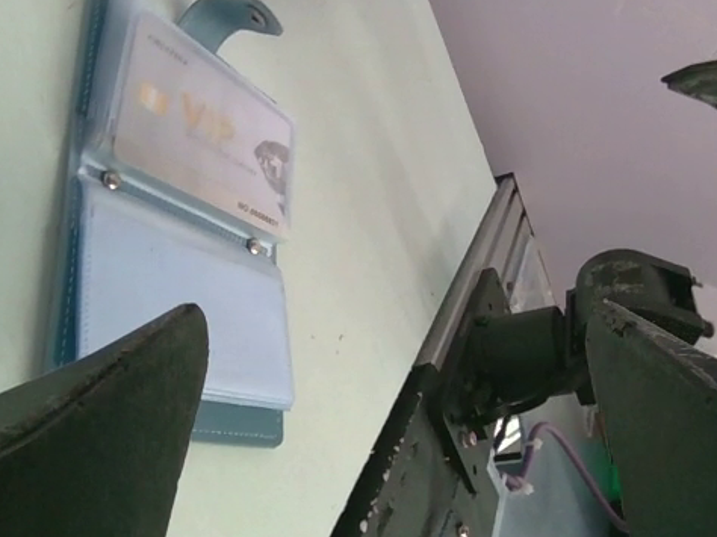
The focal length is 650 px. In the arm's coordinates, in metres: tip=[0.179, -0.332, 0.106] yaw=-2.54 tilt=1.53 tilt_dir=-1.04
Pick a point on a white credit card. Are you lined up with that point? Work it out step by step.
White credit card: at (200, 132)
Spot straight below the gripper: (91, 395)
Gap right in the picture: about 0.000 m
Gap up in the picture: about 0.097 m
Picture right, in the arm's axes = (cos(yaw), sin(yaw)) = (cos(-2.54), sin(-2.54)) = (-0.824, -0.566)
Picture up, in the arm's axes = (-sin(yaw), cos(yaw)) = (0.566, -0.824)
Move = gap right * picture right + gap up * picture up = 0.000 * (-0.824, -0.566) + 0.097 * (0.566, -0.824) = (0.055, -0.080) m
Target = tip + move = (0.179, -0.332) + (0.055, -0.080) = (0.234, -0.412) m
Distance to move = sqrt(0.055^2 + (-0.080)^2) = 0.097 m
Lined up (within 0.02 m)? 0.097 >= 0.02, so no
